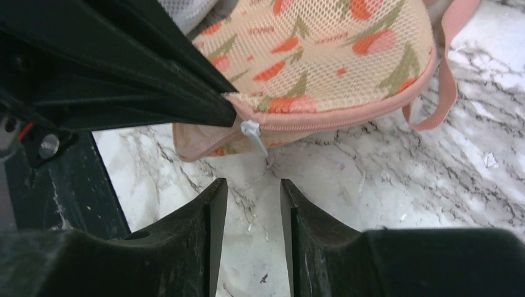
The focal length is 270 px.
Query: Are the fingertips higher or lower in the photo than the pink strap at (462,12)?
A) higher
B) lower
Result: B) lower
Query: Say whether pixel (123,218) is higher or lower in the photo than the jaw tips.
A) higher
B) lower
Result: B) lower
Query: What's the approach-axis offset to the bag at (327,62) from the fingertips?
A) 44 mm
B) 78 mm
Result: A) 44 mm
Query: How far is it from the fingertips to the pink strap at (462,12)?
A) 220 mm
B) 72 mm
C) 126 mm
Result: A) 220 mm
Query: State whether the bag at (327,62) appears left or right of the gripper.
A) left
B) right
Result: B) right
